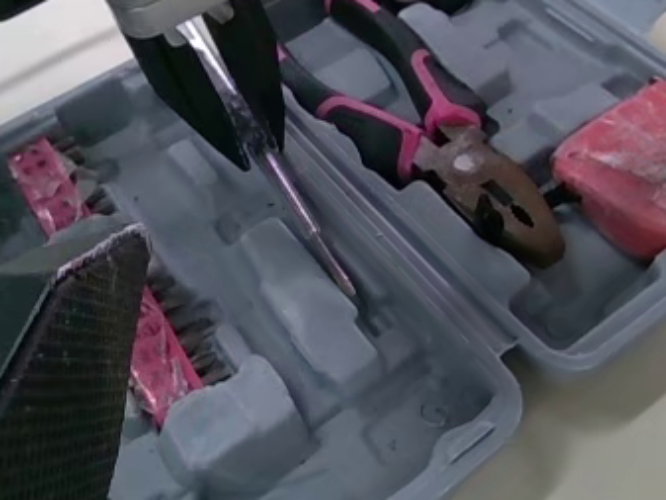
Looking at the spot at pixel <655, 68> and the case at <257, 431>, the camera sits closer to the case at <257, 431>.
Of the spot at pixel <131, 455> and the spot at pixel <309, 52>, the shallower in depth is the spot at pixel <131, 455>.
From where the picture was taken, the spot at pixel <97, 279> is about 84 mm away.
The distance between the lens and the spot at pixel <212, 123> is 238 mm.
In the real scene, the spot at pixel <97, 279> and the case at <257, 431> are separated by 140 mm, point to point.
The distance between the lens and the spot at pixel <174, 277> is 255 mm.
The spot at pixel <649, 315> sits 222 mm from the camera.
